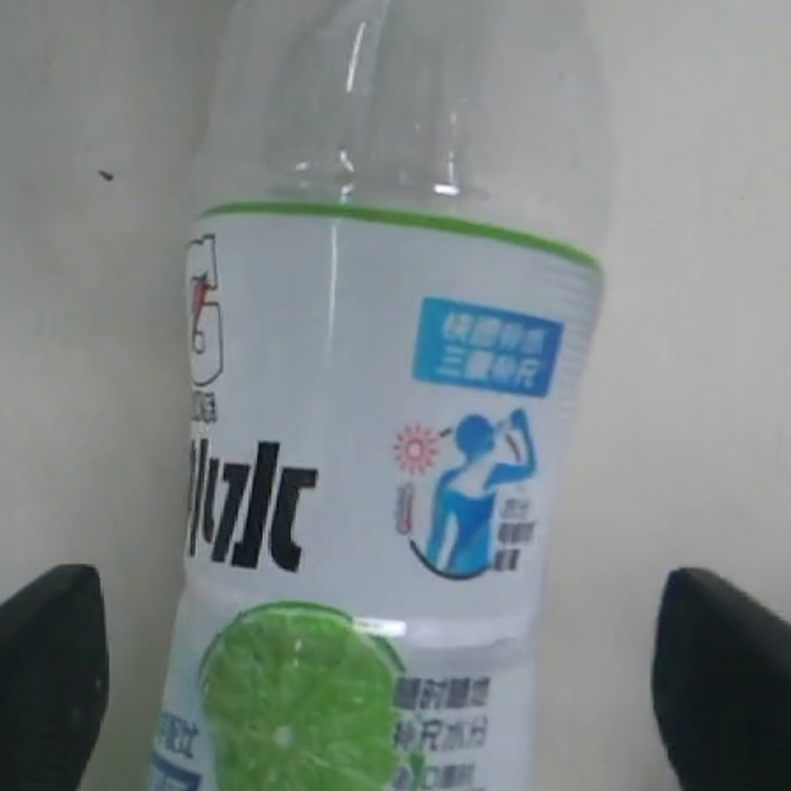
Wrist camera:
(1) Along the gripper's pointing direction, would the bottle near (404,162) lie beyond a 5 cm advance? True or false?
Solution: False
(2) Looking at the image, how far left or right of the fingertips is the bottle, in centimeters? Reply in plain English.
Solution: From here, 0.2 cm right.
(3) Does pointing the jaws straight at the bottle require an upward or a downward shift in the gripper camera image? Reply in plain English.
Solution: In the picture, up.
